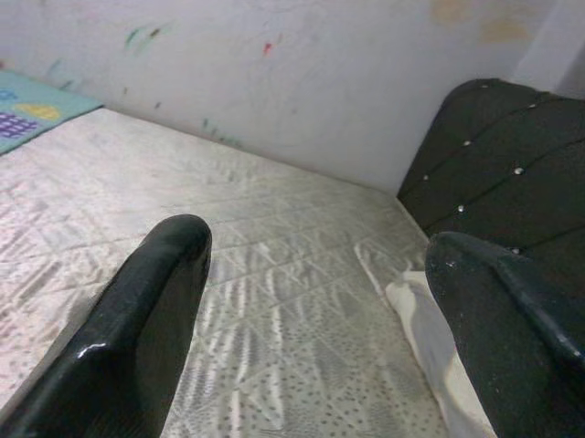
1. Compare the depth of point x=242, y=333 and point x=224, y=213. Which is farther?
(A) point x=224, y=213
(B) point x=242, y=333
A
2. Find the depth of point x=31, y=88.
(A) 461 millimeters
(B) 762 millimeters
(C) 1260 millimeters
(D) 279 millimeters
C
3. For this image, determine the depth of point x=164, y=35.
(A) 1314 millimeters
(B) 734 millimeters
A
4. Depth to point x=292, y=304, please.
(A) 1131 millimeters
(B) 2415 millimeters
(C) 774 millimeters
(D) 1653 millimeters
C
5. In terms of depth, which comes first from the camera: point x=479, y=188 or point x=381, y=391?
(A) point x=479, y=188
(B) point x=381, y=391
B
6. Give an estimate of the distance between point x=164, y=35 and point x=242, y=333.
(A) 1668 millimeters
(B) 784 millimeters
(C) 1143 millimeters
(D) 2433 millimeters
C
